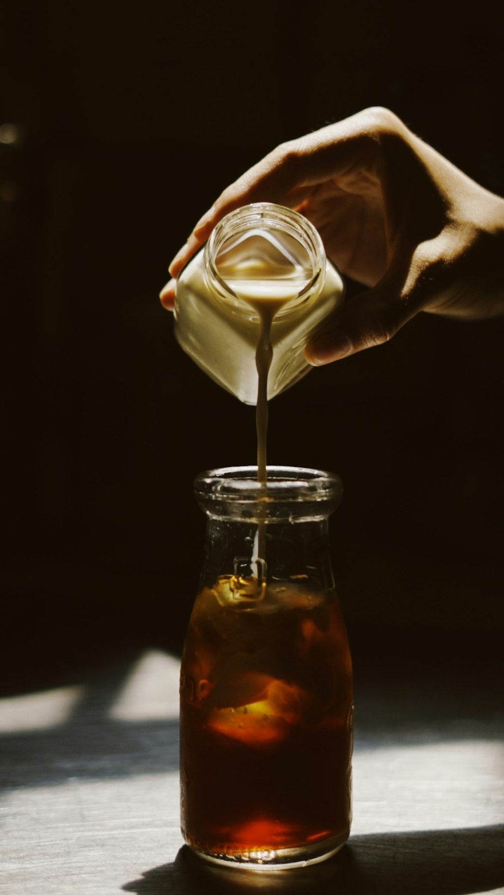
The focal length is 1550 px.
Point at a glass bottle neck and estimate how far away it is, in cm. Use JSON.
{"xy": [271, 560], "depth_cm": 53.5}
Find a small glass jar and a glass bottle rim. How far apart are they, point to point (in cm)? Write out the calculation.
Small glass jar: pixel (266, 678), depth ≈ 52.3 cm
Glass bottle rim: pixel (272, 489), depth ≈ 52.5 cm
Offset across the image ≈ 6.4 cm
Depth offset = 52.5 − 52.3 = 0.2 cm
Total distance = √(offset across the image² + depth offset²) = √(6.4² + 0.2²) = 6.4 cm
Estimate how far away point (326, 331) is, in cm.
61.3
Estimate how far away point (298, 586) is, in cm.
53.4
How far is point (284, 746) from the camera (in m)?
0.521
